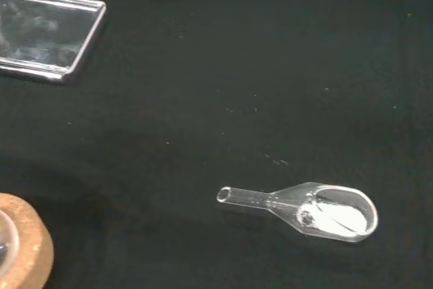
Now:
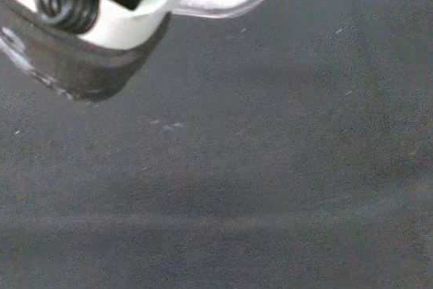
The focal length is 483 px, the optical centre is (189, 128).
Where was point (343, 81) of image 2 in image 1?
[400, 145]
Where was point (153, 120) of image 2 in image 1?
[267, 148]
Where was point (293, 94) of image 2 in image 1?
[365, 149]
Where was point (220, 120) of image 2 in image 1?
[315, 159]
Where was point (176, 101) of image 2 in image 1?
[283, 136]
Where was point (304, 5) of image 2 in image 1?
[375, 70]
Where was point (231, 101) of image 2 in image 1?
[322, 144]
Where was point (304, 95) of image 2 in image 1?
[372, 151]
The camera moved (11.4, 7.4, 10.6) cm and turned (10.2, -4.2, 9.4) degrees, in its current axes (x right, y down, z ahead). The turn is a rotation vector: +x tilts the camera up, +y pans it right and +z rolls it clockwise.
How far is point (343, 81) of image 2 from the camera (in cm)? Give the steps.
Match in image 1: (400, 145)
Lens distortion: small
With the camera's turn undone = (400, 145) rotated by (-10.2, 4.2, -9.4) degrees = (455, 194)
Parallax in y = 194 - 81 = 113 px
Pixels from centre = 194 - 128 = 66 px
Depth = (focal length * move down - pixels from centre * move ahead) / parallax = (483 * 7.4 - 66 * 10.6) / 113 = (3574.2 - 699.6) / 113 = 2874.6 / 113 = 25.4 cm
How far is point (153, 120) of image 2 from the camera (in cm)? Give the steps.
Match in image 1: (267, 148)
Lens distortion: small
With the camera's turn undone = (267, 148) rotated by (-10.2, 4.2, -9.4) degrees = (315, 220)
Parallax in x = 315 - 153 = 162 px
Pixels from centre = 315 - 189 = 126 px
Depth = (focal length * move right - pixels from centre * move ahead) / parallax = (483 * 11.4 - 126 * 10.6) / 162 = (5506.2 - 1335.6) / 162 = 4170.6 / 162 = 25.7 cm
